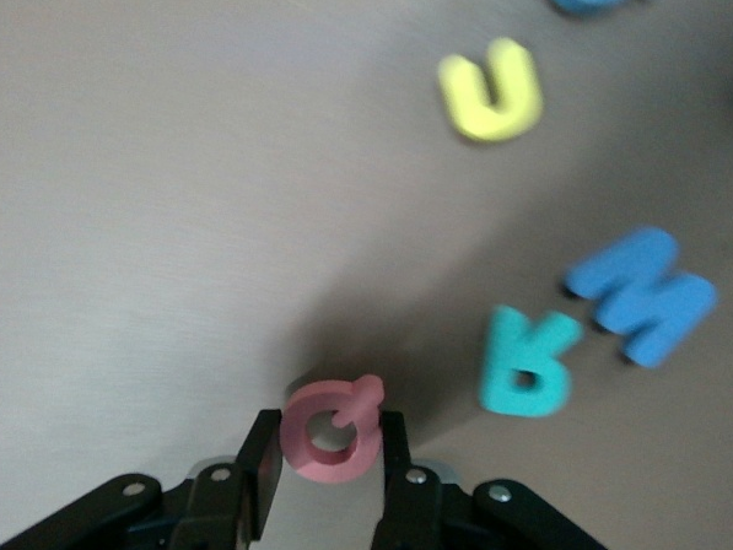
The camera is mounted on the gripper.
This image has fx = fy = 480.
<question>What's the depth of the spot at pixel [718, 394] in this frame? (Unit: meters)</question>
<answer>0.157m or so.</answer>
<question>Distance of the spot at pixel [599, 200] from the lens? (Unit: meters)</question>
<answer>Maybe 0.149m.</answer>
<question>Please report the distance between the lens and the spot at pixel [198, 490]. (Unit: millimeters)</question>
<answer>110mm from the camera.</answer>
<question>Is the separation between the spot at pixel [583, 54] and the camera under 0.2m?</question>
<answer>Yes</answer>
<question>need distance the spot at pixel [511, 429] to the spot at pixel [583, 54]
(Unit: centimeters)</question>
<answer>Best guess: 12.1cm.</answer>
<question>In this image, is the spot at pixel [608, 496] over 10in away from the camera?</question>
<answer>No</answer>
